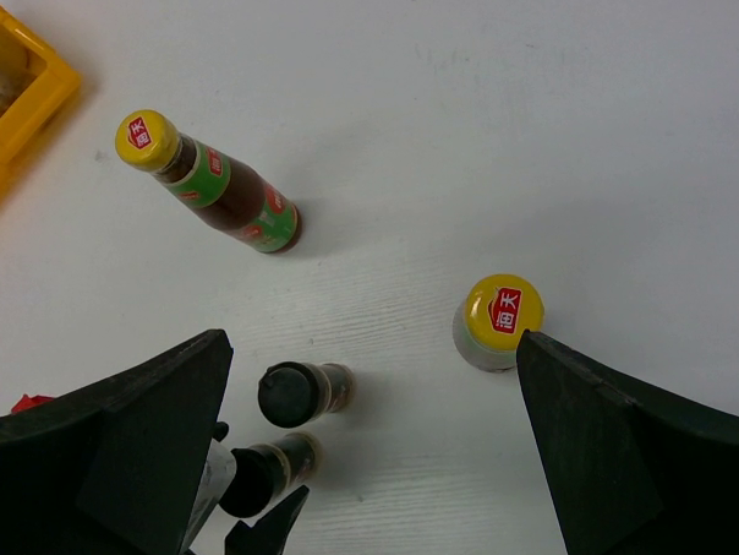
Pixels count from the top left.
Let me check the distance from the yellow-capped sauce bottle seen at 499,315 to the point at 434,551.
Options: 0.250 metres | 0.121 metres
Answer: 0.250 metres
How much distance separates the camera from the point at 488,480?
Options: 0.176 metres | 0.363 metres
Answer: 0.363 metres
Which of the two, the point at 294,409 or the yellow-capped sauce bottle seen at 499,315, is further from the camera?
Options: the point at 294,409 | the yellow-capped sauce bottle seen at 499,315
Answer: the point at 294,409
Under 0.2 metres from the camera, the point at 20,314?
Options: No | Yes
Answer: No
